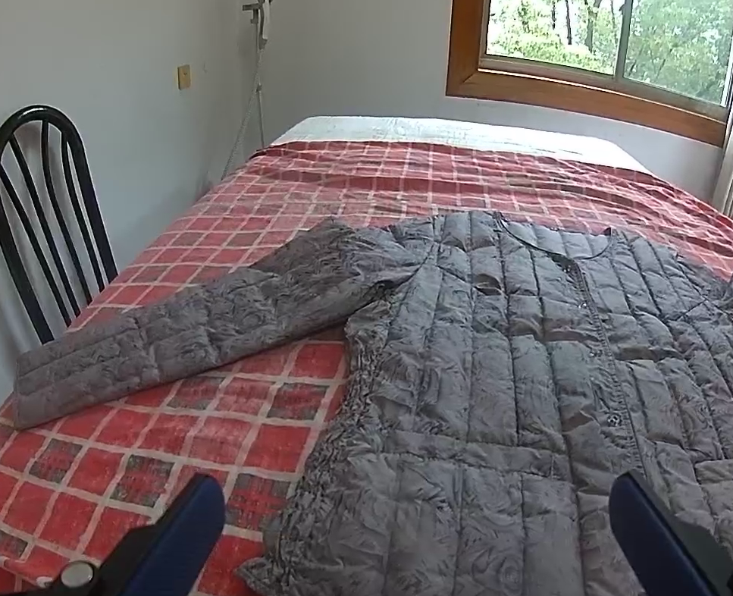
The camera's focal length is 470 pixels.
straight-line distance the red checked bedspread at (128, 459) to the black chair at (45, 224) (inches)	34.6
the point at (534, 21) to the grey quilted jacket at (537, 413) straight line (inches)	81.4
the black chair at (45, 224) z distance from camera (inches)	35.4
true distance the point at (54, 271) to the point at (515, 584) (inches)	45.2
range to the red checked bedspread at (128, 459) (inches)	12.1
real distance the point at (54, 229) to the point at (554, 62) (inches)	80.2
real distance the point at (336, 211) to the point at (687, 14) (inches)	84.4
